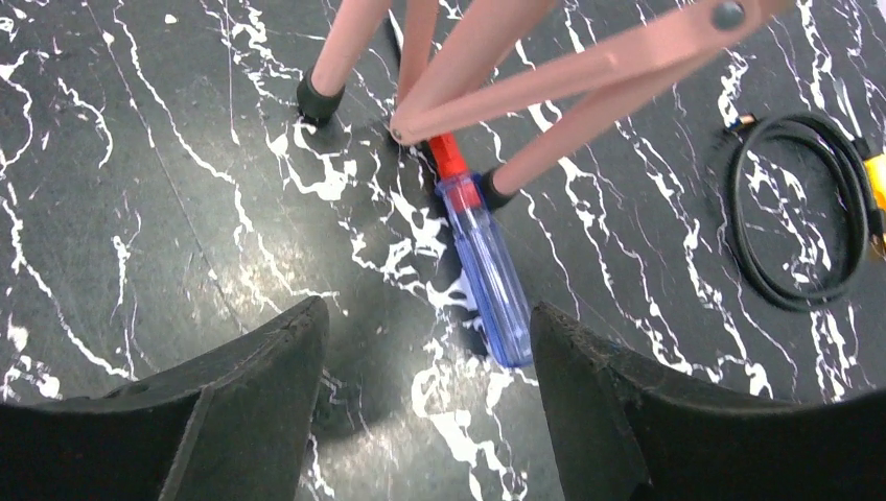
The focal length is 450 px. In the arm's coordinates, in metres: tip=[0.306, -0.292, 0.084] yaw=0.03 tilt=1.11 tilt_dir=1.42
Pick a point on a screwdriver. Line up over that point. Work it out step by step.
Screwdriver: pixel (493, 273)
Where the gripper would land: (379, 319)
Error right in the picture ~ 0.050 m
Error up in the picture ~ 0.022 m
Picture right, in the arm's axes = (cos(yaw), sin(yaw)) = (cos(0.03), sin(0.03)) = (1.000, 0.030)
Picture up, in the arm's axes = (-sin(yaw), cos(yaw)) = (-0.030, 1.000)
Move = error right * picture right + error up * picture up = 0.050 * (1.000, 0.030) + 0.022 * (-0.030, 1.000) = (0.049, 0.024) m
Goal = tip + move = (0.306, -0.292) + (0.049, 0.024) = (0.355, -0.268) m
Length of the move = sqrt(0.049**2 + 0.024**2) = 0.055 m
Already lined up (within 0.02 m)? 0.055 >= 0.02, so no
